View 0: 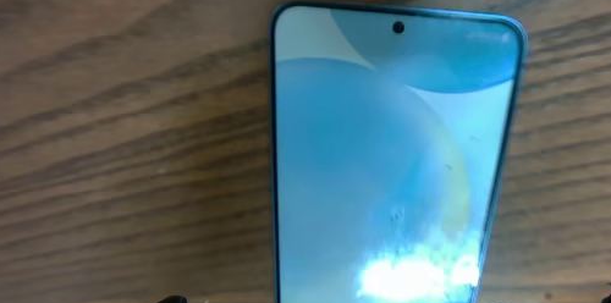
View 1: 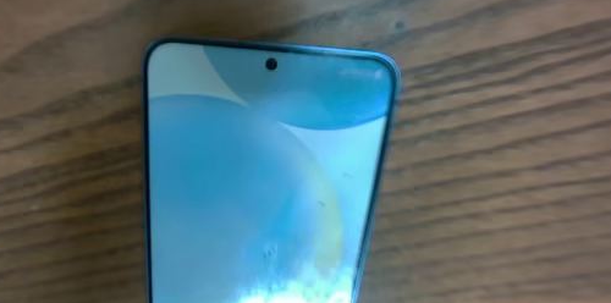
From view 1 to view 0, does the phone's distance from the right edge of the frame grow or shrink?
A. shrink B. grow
A
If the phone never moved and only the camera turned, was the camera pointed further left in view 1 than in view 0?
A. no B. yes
A
